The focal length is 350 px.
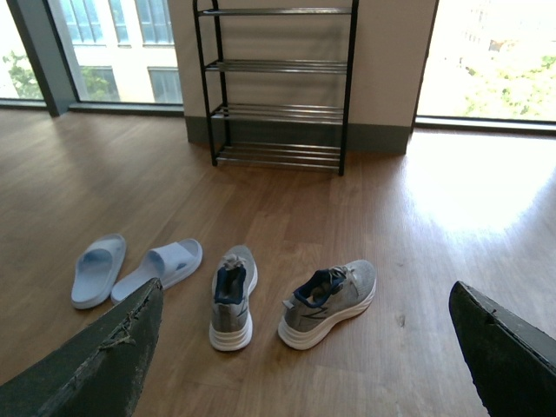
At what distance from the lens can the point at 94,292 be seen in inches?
29.87

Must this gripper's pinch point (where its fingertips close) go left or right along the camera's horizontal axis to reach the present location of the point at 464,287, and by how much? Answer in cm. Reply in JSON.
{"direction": "right", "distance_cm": 4.3}

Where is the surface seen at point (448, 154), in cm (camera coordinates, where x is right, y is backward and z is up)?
(68.4, -138.3, 23.5)

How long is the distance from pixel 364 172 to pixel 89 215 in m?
0.927

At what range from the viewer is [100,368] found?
0.068 meters

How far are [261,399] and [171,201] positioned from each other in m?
0.697

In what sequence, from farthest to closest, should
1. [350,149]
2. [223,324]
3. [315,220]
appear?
[350,149] → [315,220] → [223,324]

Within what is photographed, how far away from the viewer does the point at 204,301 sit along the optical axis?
0.754 m

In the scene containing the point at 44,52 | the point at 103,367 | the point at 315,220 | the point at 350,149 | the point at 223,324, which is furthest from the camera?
the point at 44,52

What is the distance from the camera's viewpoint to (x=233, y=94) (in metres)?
1.369

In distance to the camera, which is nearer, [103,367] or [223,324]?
[103,367]

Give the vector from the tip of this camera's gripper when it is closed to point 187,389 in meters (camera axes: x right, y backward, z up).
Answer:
(-0.167, -0.500, -0.287)

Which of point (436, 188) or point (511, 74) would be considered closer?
point (436, 188)

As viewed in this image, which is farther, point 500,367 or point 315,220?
point 315,220

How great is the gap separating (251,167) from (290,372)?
0.829 metres

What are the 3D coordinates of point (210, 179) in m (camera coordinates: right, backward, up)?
(-0.239, -1.223, 0.117)

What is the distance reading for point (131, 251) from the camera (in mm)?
898

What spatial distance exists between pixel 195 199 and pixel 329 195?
43.4cm

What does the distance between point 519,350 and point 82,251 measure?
1.000 meters

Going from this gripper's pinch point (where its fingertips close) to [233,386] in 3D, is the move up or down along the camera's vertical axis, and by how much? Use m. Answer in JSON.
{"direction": "down", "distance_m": 0.282}

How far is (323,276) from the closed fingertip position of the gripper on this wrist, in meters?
0.554

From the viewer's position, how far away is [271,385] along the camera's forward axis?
606 millimetres

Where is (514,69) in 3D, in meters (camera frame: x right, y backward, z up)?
(1.127, -1.634, 0.681)

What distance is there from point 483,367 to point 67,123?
2.041 m

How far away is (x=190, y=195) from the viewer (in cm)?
112.5

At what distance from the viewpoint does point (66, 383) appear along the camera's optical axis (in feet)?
0.199

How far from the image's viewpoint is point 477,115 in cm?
176.6
